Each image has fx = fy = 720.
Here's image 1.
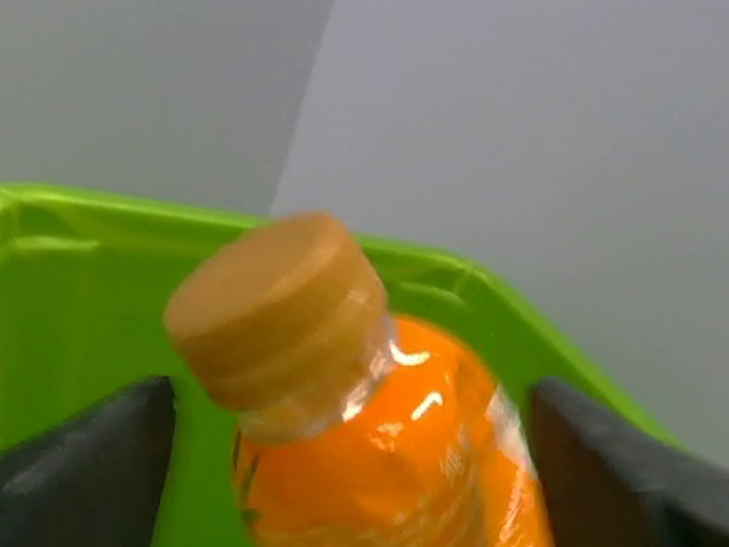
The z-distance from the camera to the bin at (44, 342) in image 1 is 34.2 cm.
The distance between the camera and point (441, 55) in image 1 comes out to 52.8 cm.
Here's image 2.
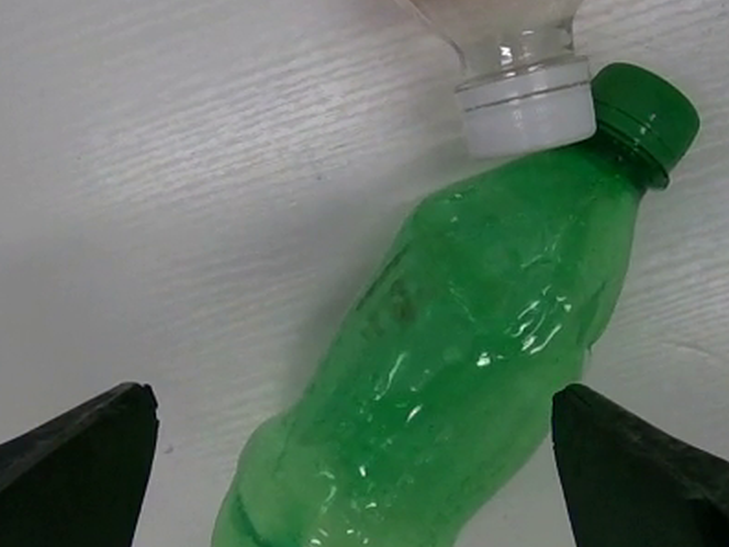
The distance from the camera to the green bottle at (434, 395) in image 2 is 16.2 cm.
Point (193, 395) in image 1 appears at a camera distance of 40.6 cm.
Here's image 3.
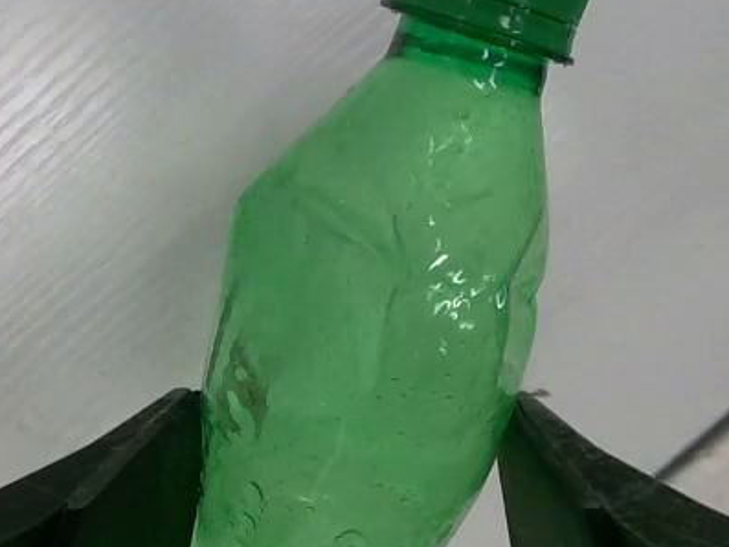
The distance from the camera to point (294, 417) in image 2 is 17.7 cm.
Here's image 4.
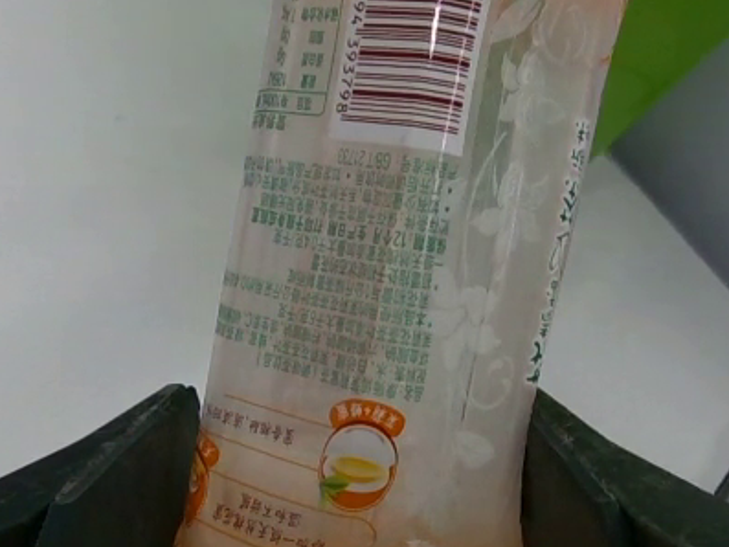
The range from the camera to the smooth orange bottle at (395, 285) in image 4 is 10.9 cm.
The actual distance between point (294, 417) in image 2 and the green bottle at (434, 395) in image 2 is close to 3.7 cm.
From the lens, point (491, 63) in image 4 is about 11.1 cm away.
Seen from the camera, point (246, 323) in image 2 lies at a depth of 22.2 cm.
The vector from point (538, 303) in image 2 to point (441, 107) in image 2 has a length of 6.7 cm.
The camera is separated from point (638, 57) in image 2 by 19.3 cm.
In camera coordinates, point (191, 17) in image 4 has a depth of 62.6 cm.
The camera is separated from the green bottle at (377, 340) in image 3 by 11.6 cm.
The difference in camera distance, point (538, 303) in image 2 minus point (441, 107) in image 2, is -3.7 cm.
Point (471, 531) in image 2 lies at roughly 23.0 cm from the camera.
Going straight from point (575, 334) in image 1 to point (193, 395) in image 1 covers 25.4 cm.
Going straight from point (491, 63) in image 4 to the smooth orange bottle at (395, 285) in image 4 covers 3.7 cm.
